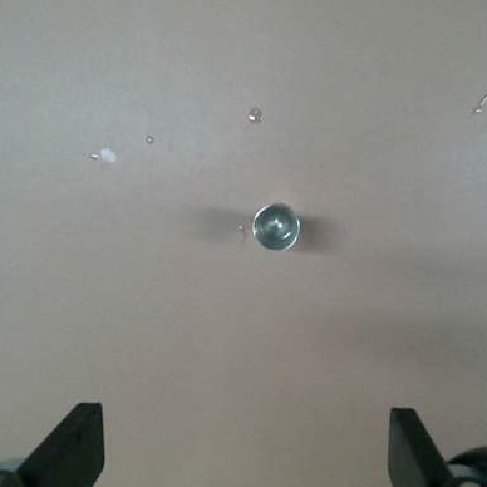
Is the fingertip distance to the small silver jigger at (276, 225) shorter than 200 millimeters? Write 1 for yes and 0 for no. 0
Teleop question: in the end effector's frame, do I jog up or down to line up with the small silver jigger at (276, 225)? up
